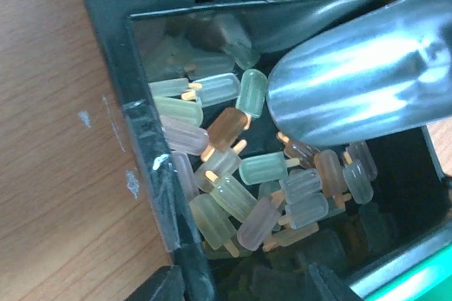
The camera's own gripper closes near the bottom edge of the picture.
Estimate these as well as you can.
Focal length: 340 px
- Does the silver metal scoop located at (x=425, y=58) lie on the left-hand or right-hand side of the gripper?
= right
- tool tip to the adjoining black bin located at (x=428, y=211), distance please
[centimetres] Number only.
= 12
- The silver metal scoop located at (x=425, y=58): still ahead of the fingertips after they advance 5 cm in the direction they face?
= yep
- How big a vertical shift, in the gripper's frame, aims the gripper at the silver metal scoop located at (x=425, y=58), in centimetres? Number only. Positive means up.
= 5
